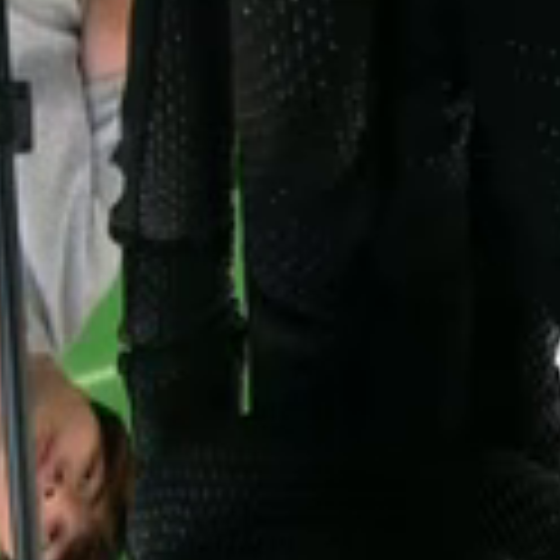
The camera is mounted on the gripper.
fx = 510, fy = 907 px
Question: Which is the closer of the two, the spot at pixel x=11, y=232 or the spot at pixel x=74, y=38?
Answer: the spot at pixel x=11, y=232

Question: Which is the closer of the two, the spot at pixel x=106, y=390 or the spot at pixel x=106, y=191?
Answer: the spot at pixel x=106, y=191

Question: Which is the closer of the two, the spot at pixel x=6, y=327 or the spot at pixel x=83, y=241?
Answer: the spot at pixel x=6, y=327

